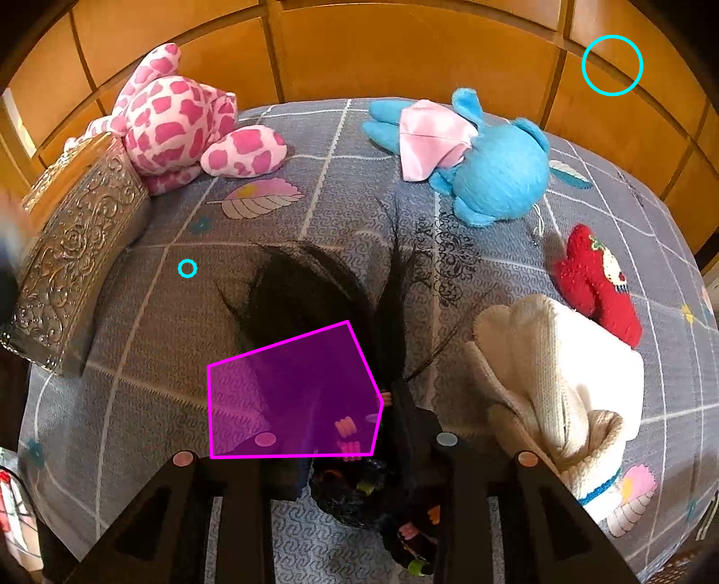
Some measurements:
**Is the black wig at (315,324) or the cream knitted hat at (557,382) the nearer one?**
Closer: the cream knitted hat

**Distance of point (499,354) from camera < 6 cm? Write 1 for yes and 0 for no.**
0

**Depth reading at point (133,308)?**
It's about 15.1 cm away.

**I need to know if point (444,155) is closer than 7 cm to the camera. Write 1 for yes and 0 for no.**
0

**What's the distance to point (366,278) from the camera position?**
It's roughly 15.2 cm from the lens.

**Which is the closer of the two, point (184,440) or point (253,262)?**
Looks like point (184,440).

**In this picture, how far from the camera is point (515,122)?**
Maybe 13.0 cm.

